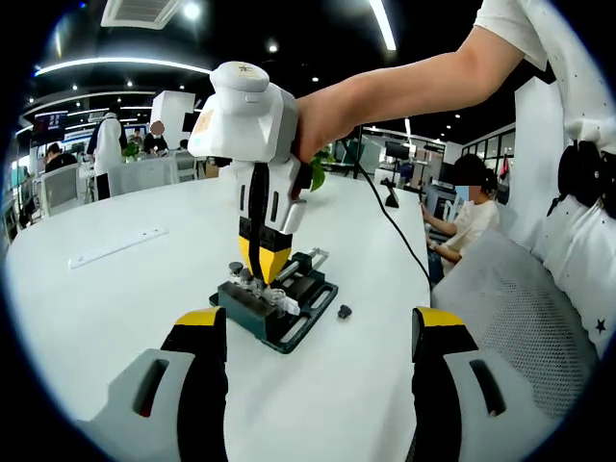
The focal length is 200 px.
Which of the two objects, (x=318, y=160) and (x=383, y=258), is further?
(x=318, y=160)

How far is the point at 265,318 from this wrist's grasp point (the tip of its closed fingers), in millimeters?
107

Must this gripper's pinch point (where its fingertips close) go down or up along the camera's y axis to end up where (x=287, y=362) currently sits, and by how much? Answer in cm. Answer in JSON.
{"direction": "down", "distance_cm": 9.3}

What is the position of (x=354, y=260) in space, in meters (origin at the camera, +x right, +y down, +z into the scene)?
(0.081, 0.075, 0.427)

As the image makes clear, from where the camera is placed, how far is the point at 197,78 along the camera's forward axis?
143.77 inches

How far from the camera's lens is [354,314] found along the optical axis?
0.900ft

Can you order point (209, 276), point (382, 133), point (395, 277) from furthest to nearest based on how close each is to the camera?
point (382, 133)
point (395, 277)
point (209, 276)

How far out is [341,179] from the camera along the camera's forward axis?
1.619 meters

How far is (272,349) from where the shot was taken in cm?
20.0

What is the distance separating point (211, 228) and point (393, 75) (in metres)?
0.505

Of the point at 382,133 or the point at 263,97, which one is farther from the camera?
the point at 382,133

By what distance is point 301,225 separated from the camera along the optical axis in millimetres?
580

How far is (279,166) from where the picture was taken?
17.9 centimetres

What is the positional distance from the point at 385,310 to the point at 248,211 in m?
0.244

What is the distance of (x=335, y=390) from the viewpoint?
15.8 cm

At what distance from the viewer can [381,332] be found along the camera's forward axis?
9.53 inches

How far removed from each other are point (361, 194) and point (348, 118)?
993 millimetres

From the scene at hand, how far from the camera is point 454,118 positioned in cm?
403.9

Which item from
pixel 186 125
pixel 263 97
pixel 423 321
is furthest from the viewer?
pixel 186 125

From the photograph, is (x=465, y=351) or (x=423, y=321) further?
(x=423, y=321)

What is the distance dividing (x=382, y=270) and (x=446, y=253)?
72.4 centimetres

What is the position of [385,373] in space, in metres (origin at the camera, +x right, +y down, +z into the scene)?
(0.078, 0.170, 0.178)

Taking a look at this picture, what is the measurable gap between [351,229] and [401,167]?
4.537 meters

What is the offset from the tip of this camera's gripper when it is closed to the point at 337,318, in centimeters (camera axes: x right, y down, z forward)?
(2.5, 7.2, 14.9)

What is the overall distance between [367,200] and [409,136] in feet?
18.522

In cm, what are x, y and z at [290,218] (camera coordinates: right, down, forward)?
(-2.4, -0.6, 18.6)

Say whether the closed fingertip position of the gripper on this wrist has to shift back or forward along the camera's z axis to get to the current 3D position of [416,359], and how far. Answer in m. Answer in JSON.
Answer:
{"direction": "back", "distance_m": 0.042}
